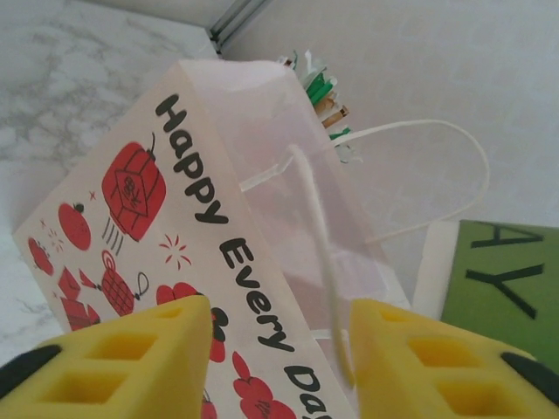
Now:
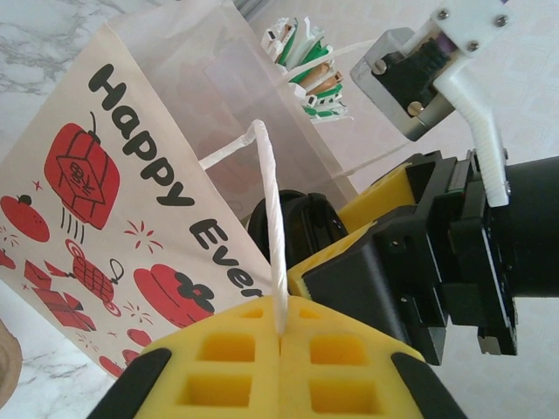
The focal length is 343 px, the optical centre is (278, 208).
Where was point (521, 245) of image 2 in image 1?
out of view
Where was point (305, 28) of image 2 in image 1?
[306, 62]
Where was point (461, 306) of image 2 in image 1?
moved
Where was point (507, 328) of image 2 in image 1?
moved
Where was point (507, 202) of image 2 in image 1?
out of view
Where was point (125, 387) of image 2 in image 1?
on the gripper
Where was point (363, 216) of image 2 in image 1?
hidden
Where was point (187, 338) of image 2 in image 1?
on the gripper
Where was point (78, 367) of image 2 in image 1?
out of view
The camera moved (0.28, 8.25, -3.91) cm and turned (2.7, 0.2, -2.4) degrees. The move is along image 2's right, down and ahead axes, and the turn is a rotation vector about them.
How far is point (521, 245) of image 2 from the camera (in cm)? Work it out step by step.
In image 1: out of view, so can't triangulate
Depth ≈ 12.5 cm
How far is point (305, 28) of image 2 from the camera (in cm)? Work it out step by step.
In image 1: (306, 62)
Lens distortion: small
Without the rotation = (306, 62) rotated by (-2.7, -0.2, 2.4) degrees = (310, 82)
Parallax in y = 82 − 28 = 54 px
Pixels from centre = 82 − 208 = -126 px
Depth = (focal length × move down − pixels from centre × move ahead) / parallax = (343 × 8.25 − (-126) × (-3.91)) / 54 = (2829.75 − 492.66) / 54 = 2337.09 / 54 = 43.3 cm
